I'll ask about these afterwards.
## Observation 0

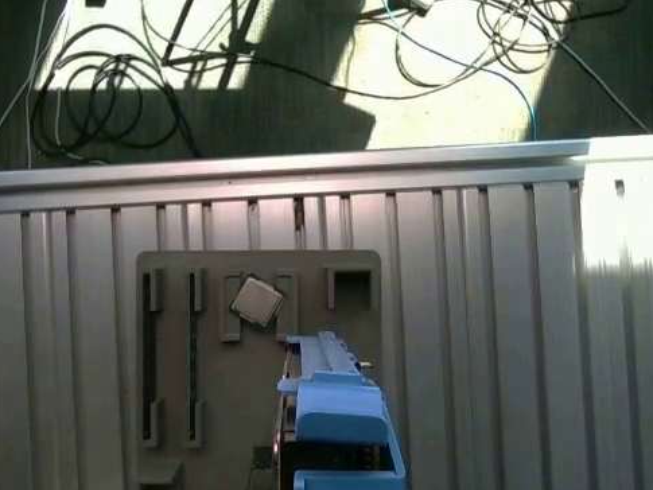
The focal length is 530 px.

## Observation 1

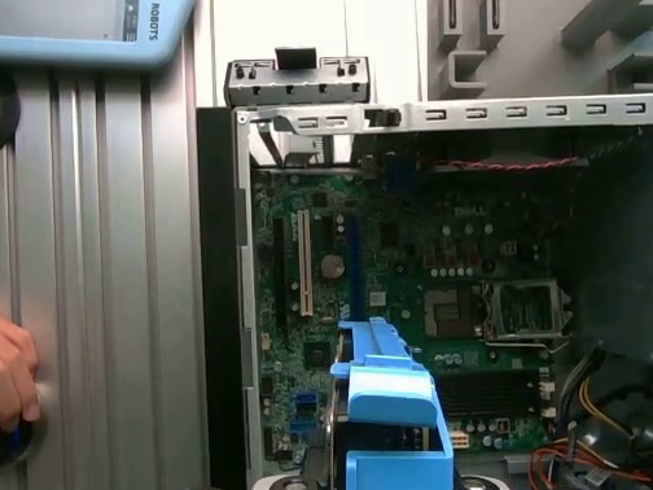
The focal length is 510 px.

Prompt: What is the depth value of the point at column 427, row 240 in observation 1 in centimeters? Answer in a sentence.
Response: The picture puts the point at column 427, row 240 in observation 1 at a depth of 42.6 cm.

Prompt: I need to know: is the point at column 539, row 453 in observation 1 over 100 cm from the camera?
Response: Nope.

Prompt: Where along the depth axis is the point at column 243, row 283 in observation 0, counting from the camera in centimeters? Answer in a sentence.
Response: The distance between the camera and the point at column 243, row 283 in observation 0 comes out to 43.5 cm.

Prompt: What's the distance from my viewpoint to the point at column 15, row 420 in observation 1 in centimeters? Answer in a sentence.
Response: In camera coordinates, the point at column 15, row 420 in observation 1 has a depth of 40.8 cm.

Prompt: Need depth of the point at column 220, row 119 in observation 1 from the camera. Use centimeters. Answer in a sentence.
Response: The distance between the camera and the point at column 220, row 119 in observation 1 comes out to 27.6 cm.

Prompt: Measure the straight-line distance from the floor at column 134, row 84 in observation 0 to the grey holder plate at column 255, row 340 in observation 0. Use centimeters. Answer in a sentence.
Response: The vector from the floor at column 134, row 84 in observation 0 to the grey holder plate at column 255, row 340 in observation 0 has a length of 107.5 cm.

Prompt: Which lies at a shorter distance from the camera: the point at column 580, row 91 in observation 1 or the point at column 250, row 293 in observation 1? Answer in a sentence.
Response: The point at column 580, row 91 in observation 1 and the point at column 250, row 293 in observation 1 differ in depth, and the closer of them is the point at column 250, row 293 in observation 1.

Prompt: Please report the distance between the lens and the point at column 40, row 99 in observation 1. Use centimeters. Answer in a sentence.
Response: Judging by eye, the point at column 40, row 99 in observation 1 is 45.7 cm from the camera.

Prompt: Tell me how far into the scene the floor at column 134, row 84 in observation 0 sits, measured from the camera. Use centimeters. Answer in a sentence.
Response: Judging by eye, the floor at column 134, row 84 in observation 0 is 130.7 cm from the camera.

